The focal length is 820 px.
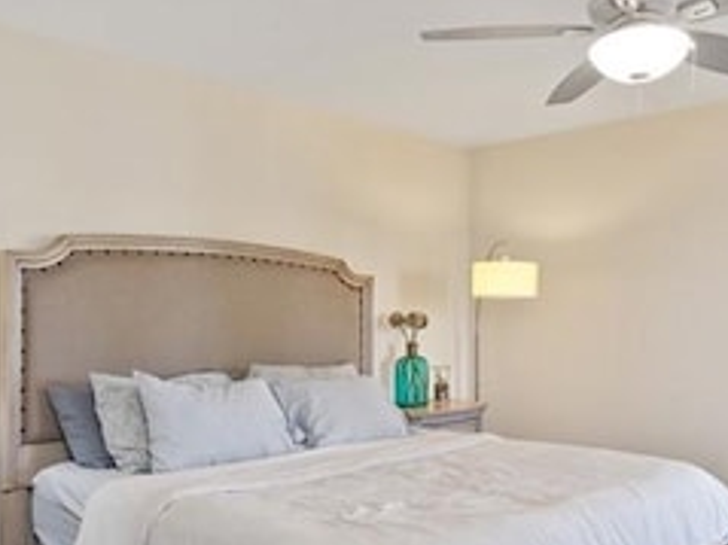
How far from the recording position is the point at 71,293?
3.70 metres

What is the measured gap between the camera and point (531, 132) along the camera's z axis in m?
5.30

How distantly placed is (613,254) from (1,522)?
3554 millimetres

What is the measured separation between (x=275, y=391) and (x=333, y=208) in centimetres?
136

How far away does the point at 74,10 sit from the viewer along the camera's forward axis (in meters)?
3.49

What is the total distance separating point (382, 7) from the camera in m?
3.33

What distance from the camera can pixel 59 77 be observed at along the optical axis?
12.6 ft

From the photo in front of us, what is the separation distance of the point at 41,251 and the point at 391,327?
7.38 feet

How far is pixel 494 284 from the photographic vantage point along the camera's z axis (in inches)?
192

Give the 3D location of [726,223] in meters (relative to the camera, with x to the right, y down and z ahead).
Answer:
(2.01, -0.26, 4.39)

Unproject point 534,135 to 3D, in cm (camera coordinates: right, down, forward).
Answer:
(114, -88, 536)

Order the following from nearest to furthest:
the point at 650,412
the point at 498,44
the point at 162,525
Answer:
1. the point at 162,525
2. the point at 498,44
3. the point at 650,412

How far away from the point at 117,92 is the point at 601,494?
2850 millimetres

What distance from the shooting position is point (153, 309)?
3955 millimetres

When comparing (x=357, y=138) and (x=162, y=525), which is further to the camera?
(x=357, y=138)

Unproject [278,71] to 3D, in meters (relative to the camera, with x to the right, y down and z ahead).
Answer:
(-0.40, -0.97, 4.16)

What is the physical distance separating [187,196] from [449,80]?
145 cm

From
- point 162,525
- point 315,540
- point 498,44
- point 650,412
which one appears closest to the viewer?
point 315,540

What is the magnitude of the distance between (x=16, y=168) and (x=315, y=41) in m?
1.40

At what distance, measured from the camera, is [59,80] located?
3.83m

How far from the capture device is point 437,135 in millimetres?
5439

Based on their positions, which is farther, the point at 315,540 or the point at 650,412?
the point at 650,412
